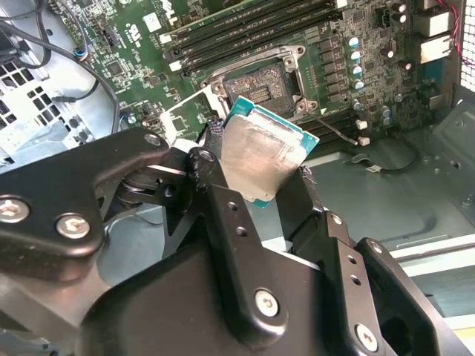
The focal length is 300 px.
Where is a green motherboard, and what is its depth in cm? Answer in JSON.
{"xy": [332, 61], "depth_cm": 26.8}
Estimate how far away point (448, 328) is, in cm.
8.5
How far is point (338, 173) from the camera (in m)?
0.308
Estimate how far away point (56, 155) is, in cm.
7.5
